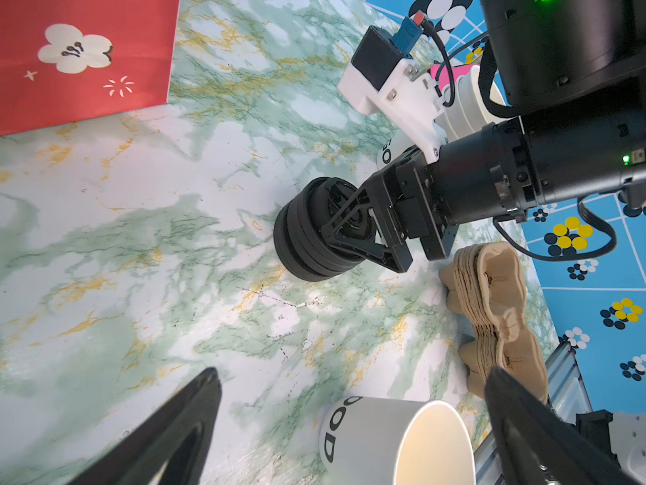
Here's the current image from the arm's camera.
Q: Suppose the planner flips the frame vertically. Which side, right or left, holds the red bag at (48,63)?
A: left
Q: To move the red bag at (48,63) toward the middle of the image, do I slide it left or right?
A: right
